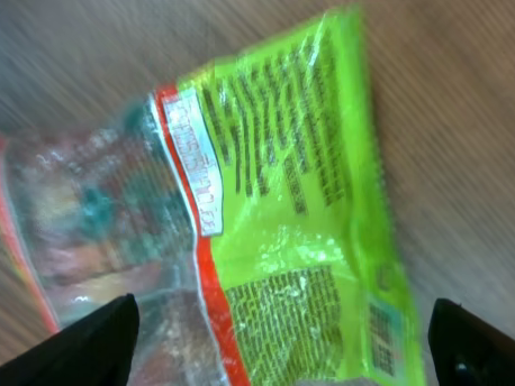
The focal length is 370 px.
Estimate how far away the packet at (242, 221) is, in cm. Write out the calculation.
Physical span ≈ 16.1 cm
Edge pixels: (15, 264), (383, 196)
Span in the image = √((383 - 15)² + (264 - 196)²) = 374 px
Depth = focal length · physical span / span in the image = 370 · 16.1 / 374 = 15.9 cm
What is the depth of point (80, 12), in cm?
13.2
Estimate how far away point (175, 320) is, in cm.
16.3
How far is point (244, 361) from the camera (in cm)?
16.4
